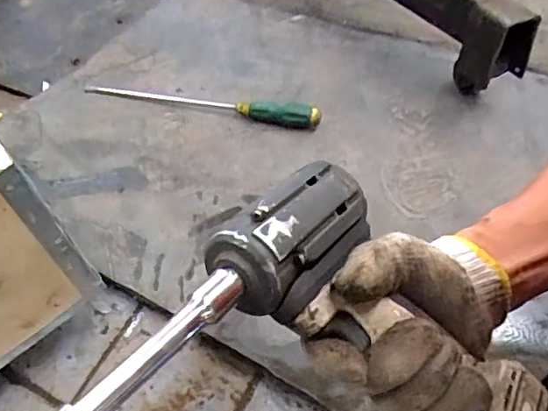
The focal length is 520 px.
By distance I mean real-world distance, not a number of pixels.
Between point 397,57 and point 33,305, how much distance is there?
702mm

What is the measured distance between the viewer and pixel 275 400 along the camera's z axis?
20.96 inches

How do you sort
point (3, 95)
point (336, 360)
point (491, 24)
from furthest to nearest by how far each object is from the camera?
point (3, 95), point (491, 24), point (336, 360)

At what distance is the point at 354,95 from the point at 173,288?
433mm

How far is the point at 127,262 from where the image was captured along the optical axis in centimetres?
60.2

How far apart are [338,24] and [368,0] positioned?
136 millimetres

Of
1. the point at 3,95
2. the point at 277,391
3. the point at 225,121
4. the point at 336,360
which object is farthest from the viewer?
the point at 3,95

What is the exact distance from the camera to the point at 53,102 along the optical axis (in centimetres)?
80.3

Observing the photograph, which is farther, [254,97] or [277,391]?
[254,97]

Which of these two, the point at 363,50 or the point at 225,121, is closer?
the point at 225,121

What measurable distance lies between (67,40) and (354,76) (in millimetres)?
570

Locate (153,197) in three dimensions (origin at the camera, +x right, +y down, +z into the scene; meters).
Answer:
(-0.159, -0.011, 0.674)

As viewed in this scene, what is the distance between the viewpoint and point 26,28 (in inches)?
38.22

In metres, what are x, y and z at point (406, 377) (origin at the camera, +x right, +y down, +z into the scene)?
(0.073, 0.095, 0.309)

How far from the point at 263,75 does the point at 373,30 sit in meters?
0.242

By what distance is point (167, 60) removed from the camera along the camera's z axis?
88.9 centimetres

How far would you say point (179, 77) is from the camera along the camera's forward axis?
84.7 centimetres

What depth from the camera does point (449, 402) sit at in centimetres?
31.1

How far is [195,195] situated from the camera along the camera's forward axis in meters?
0.679

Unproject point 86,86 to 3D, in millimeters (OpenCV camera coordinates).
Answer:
(-315, -200, 832)

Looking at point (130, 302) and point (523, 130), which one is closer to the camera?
point (130, 302)

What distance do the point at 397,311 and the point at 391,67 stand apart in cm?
63.2

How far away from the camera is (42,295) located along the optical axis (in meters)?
0.449
